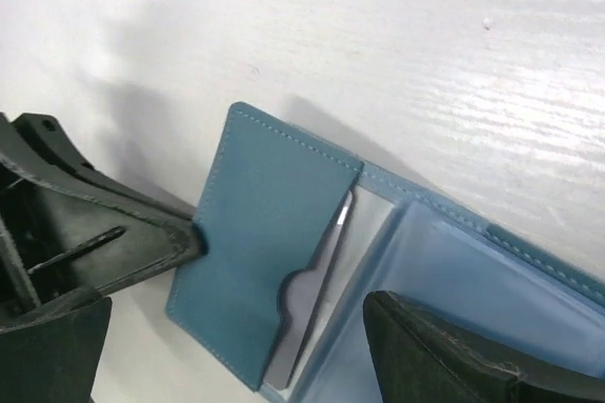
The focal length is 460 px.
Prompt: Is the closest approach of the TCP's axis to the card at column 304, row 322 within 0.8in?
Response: no

